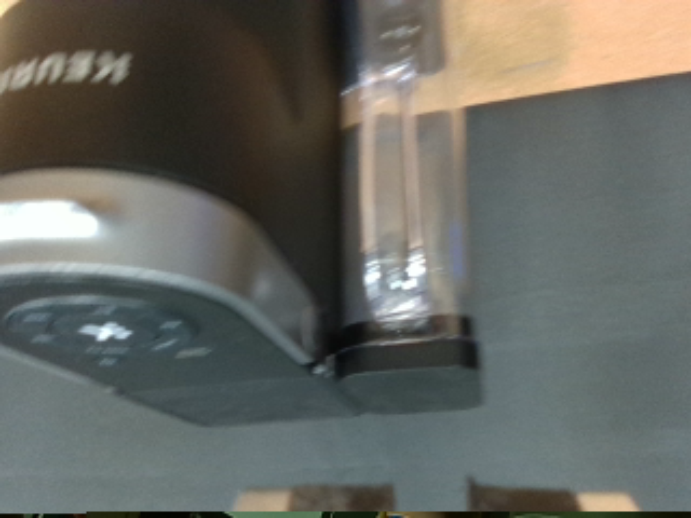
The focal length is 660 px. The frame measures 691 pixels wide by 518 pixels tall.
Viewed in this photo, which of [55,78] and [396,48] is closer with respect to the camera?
[55,78]

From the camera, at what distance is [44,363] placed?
0.295 metres

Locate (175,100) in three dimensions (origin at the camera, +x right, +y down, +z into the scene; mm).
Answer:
(-63, -55, 232)

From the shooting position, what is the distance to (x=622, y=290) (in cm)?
54.4

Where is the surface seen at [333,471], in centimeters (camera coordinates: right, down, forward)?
(-1.9, 17.2, 53.3)

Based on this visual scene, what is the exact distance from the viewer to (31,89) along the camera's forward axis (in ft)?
0.735

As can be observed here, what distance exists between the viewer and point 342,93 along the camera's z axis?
43.2 cm

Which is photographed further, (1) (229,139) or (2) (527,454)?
(2) (527,454)

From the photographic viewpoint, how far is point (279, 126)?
292mm

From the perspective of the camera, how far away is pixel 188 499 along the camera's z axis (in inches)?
21.86

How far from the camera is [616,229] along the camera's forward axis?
1.855ft

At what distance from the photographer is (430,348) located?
340mm

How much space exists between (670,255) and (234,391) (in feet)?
1.251

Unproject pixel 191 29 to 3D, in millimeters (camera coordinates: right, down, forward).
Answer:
(-61, -85, 247)

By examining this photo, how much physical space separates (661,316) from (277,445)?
0.329m

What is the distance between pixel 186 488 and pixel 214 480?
25 millimetres

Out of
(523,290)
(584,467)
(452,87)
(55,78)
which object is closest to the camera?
(55,78)

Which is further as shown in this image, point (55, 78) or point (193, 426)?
point (193, 426)

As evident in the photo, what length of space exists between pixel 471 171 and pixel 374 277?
1.037ft

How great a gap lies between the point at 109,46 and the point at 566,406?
1.393 feet

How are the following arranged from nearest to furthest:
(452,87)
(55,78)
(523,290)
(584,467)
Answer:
(55,78), (452,87), (584,467), (523,290)

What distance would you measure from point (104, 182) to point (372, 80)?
7.63 inches

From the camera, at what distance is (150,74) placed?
230 millimetres
